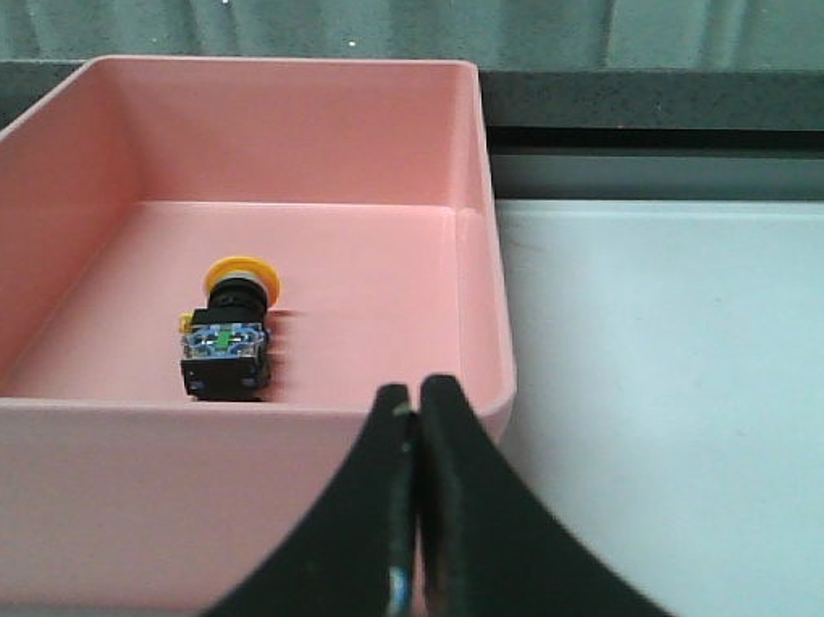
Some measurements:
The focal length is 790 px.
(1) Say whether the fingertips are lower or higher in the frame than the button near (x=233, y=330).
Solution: In the frame, the fingertips appear lower than the button near (x=233, y=330).
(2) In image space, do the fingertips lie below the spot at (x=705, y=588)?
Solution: No.
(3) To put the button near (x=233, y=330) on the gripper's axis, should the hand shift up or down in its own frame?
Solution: Go down.
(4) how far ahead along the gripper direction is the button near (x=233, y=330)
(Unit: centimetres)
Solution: It's 23.1 centimetres.
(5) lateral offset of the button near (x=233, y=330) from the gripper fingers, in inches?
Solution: Should be 3.4 inches left.
